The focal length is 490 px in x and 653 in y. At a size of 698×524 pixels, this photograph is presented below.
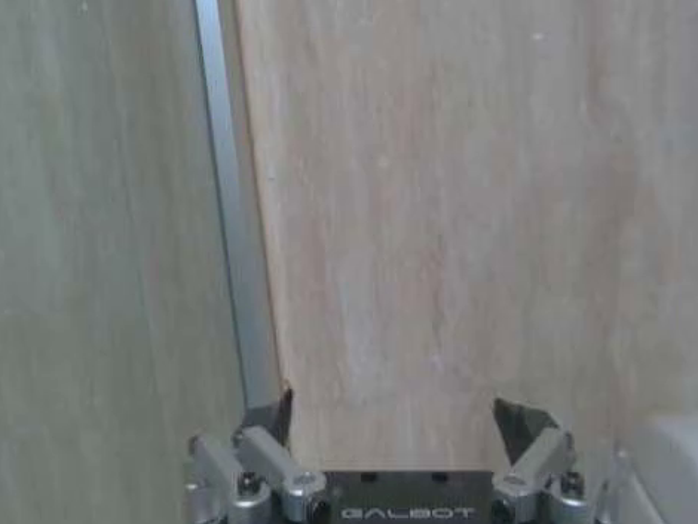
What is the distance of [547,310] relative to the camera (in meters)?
0.467

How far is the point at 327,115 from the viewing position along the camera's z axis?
485mm

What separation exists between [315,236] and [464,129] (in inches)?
6.65

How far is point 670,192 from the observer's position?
0.448 meters

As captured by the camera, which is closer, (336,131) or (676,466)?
(676,466)

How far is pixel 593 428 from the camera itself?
18.58 inches

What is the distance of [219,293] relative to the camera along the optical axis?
0.510 metres

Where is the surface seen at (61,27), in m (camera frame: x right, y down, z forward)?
(-0.307, -0.188, 0.532)

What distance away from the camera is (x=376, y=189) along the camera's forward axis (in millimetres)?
482

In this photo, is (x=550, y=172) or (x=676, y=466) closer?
(x=676, y=466)

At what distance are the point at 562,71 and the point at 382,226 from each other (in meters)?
0.209

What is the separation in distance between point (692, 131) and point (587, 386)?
0.213m

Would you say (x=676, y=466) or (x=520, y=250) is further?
(x=520, y=250)

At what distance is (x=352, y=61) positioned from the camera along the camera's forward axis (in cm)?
47.9

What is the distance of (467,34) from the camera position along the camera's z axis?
46.5 centimetres

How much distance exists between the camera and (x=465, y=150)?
0.470 m

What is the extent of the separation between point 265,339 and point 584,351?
32.4cm

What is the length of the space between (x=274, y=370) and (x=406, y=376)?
0.447 feet

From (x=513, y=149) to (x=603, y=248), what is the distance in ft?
0.383

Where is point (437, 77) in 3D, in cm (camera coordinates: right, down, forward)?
(8.8, -13.6, 47.0)

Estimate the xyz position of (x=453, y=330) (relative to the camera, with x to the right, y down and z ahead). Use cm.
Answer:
(10.7, 5.3, 47.8)
